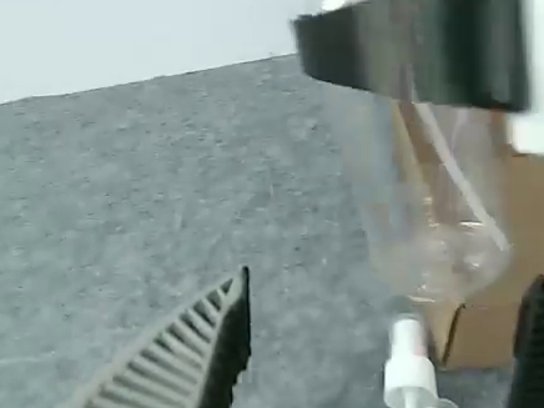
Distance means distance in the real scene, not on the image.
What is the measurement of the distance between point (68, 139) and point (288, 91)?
0.17 metres

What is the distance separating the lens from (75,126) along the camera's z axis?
44.3cm

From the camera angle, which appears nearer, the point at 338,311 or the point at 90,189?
the point at 338,311

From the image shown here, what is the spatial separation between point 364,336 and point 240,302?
178mm

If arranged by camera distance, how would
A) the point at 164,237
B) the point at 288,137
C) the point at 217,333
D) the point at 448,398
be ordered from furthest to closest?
the point at 288,137 → the point at 164,237 → the point at 448,398 → the point at 217,333

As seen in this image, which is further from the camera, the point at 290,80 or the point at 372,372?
the point at 290,80

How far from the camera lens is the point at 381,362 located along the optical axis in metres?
0.27

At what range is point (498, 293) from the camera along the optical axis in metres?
0.29

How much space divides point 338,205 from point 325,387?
0.12 meters

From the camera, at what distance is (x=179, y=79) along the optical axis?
0.49 meters

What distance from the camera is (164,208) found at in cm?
36.4

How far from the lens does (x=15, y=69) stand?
1.517 ft

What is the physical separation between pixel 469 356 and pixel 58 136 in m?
0.33

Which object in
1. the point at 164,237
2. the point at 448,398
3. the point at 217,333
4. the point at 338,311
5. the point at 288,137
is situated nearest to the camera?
the point at 217,333

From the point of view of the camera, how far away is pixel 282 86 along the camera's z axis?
1.525 ft

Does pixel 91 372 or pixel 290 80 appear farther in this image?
pixel 290 80

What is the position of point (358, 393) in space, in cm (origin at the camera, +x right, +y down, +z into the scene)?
(4.0, 8.7, 25.9)

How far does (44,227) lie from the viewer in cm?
36.1

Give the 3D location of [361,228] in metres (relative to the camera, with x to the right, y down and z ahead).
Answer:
(0.053, 0.015, 0.334)

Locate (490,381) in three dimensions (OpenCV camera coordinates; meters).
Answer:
(0.101, 0.082, 0.258)

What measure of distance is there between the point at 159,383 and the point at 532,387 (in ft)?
0.19

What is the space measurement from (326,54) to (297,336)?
0.19 metres

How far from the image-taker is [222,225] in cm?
34.9
